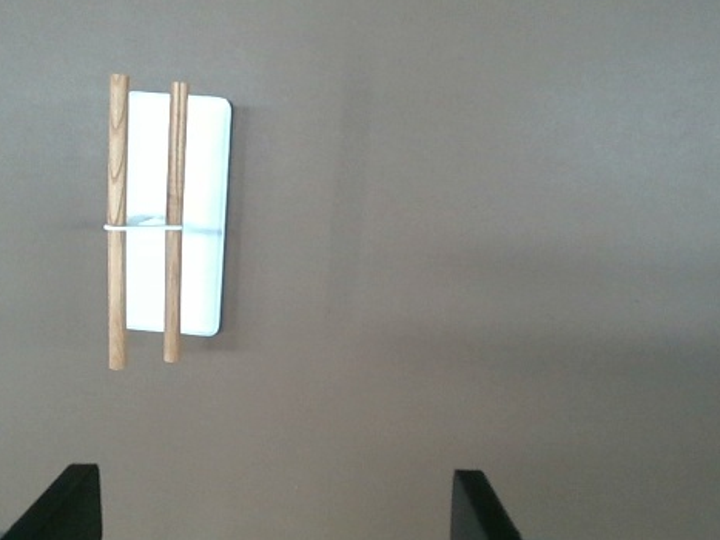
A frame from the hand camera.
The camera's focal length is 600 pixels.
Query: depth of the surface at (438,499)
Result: 65.5 centimeters
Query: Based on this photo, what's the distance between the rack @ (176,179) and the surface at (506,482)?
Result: 46.5 centimeters
